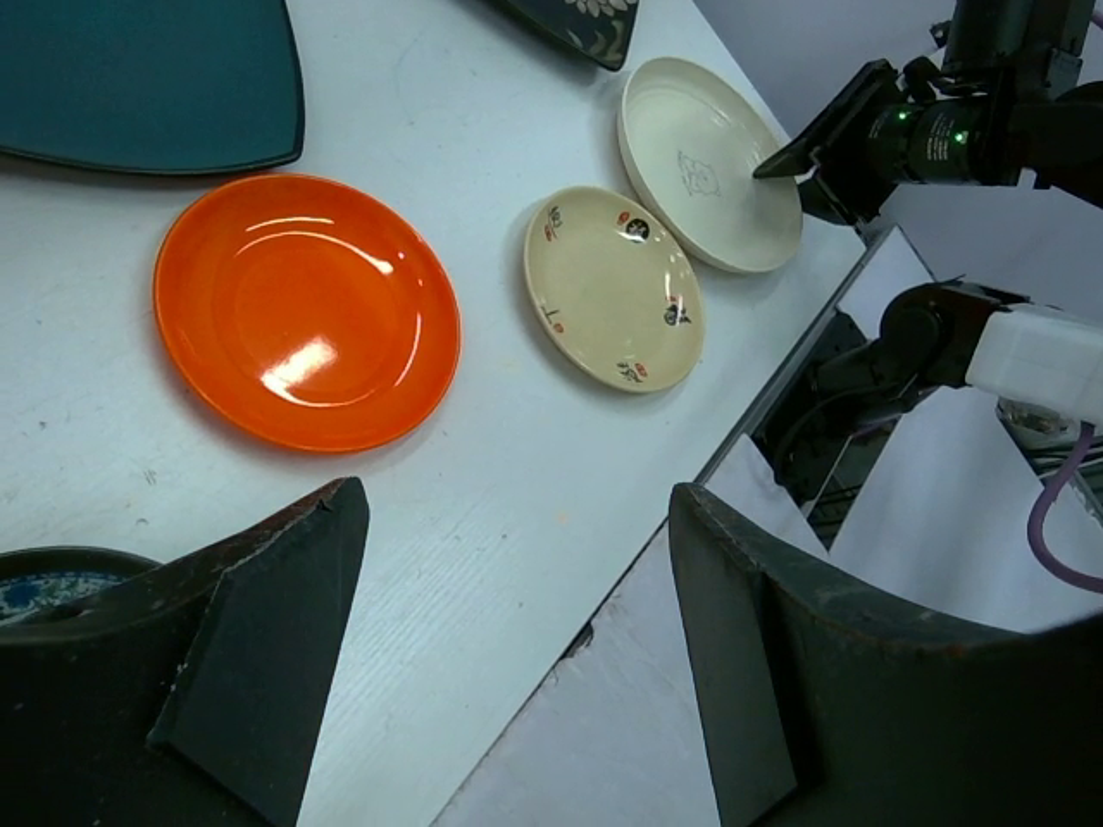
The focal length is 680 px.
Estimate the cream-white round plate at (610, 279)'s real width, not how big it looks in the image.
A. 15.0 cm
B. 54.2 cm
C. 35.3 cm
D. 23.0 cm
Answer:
A
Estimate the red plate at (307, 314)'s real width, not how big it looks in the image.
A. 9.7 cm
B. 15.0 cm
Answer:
B
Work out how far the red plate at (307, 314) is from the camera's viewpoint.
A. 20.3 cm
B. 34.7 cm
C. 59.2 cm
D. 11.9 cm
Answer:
B
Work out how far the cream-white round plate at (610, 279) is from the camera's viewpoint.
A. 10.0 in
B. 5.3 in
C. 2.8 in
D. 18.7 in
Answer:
D
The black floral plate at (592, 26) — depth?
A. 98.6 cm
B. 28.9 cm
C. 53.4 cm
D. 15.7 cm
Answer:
C
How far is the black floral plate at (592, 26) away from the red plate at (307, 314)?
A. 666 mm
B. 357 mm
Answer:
B
